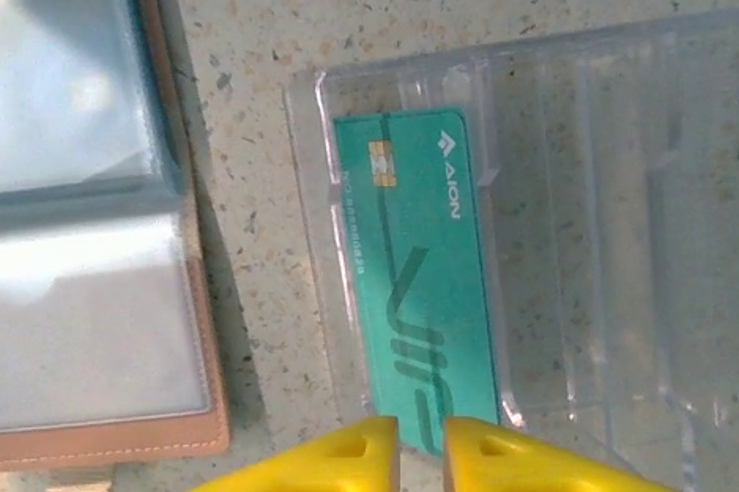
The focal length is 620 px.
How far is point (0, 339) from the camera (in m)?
0.18
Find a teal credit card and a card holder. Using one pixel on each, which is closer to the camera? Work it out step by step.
Teal credit card: at (412, 218), depth ≈ 14.0 cm
Card holder: at (60, 349), depth ≈ 17.6 cm
Depths: 14.0 < 17.6
Closer: teal credit card
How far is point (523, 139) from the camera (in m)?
0.17
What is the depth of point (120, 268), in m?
0.17
